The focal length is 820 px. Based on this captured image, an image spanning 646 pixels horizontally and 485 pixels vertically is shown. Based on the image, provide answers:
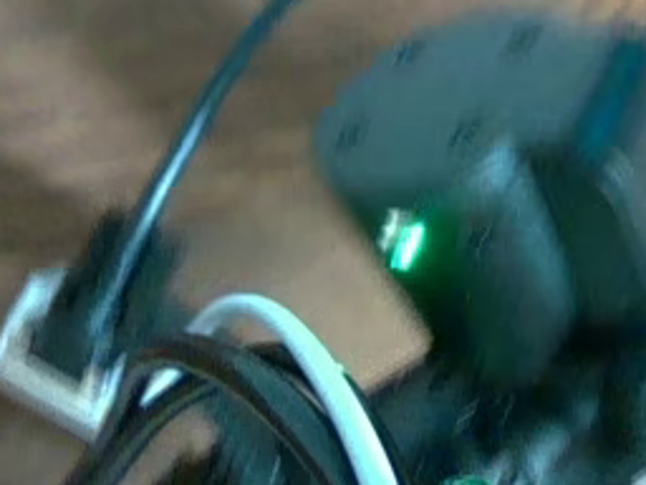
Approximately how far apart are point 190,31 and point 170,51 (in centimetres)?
1.5

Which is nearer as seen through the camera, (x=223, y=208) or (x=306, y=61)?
(x=223, y=208)

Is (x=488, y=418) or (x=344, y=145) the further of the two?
(x=488, y=418)

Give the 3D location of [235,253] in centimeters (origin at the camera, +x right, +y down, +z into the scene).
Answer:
(-3.7, 0.5, 36.7)

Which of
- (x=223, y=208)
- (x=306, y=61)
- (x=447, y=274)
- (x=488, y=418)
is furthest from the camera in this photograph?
(x=306, y=61)

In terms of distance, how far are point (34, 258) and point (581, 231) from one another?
0.238 m

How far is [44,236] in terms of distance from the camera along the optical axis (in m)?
0.327

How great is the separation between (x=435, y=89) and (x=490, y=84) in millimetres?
12

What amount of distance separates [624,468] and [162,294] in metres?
0.128

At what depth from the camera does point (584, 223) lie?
141 millimetres

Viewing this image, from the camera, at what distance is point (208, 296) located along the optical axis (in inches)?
14.00

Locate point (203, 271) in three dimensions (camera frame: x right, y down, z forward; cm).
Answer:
(-5.0, 1.2, 35.7)

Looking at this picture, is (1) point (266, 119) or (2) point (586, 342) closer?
(2) point (586, 342)

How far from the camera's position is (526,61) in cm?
15.6

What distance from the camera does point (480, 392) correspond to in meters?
0.190

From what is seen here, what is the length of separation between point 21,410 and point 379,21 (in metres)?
0.263

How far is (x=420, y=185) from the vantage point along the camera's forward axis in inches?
5.74

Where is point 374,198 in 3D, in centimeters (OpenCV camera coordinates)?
(1.0, -0.8, 14.9)

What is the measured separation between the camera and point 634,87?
13.8cm

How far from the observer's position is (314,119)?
40.3cm

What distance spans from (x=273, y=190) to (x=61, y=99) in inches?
3.85

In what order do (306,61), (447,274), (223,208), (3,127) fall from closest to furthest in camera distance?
(447,274) < (3,127) < (223,208) < (306,61)

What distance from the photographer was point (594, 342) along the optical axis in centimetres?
16.4
